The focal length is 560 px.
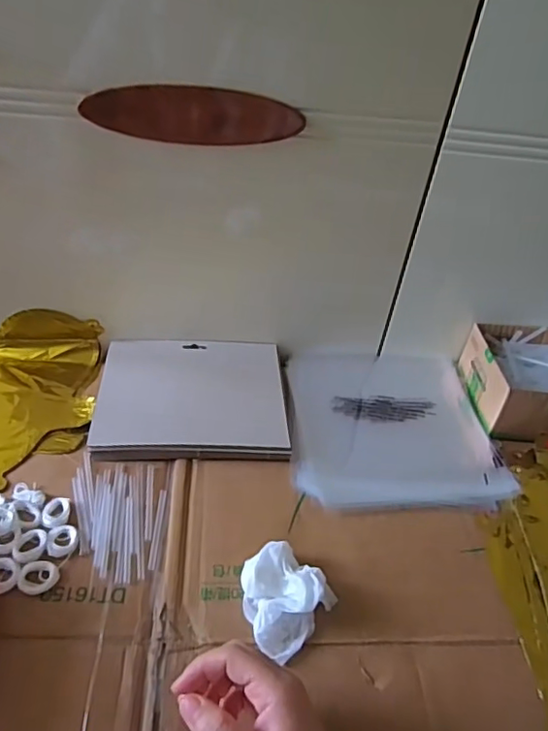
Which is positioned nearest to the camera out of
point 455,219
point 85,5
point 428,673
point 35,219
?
point 428,673

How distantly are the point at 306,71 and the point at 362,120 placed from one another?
1.842 feet

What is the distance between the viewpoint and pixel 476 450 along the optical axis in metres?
0.604

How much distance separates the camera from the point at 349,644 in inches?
16.97

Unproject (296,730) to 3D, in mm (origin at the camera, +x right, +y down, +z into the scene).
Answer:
(12, 203, 311)

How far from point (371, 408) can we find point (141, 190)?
1.207ft

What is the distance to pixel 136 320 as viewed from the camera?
0.697 meters

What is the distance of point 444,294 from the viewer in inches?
27.80

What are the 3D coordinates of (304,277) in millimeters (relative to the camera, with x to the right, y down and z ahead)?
(39, -112, 721)

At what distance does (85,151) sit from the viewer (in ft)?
2.005

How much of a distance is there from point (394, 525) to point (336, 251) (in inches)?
13.71

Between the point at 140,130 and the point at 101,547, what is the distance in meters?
0.367

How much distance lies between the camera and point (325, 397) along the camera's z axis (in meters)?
0.635

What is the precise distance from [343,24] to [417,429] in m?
0.838

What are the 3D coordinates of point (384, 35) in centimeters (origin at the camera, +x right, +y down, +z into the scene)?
(20.6, -61.4, 104.8)

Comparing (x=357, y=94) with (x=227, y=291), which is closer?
(x=227, y=291)

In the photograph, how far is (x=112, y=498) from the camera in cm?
50.5

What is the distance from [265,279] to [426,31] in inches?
25.16

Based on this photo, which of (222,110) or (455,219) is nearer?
(222,110)

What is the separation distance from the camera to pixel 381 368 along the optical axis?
701 mm

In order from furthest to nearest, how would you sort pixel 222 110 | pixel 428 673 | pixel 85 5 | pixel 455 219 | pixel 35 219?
pixel 85 5 > pixel 455 219 > pixel 35 219 > pixel 222 110 > pixel 428 673

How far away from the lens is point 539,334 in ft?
2.249
